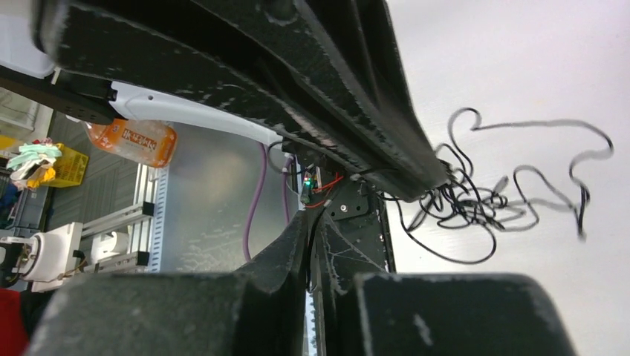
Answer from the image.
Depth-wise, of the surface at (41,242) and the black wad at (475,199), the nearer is the black wad at (475,199).
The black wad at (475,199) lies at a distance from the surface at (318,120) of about 13.6 in.
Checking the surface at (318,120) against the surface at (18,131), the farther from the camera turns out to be the surface at (18,131).
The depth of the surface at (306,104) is 3.9 in.
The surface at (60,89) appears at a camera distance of 12.7 in.
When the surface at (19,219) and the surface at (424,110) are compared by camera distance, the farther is the surface at (19,219).
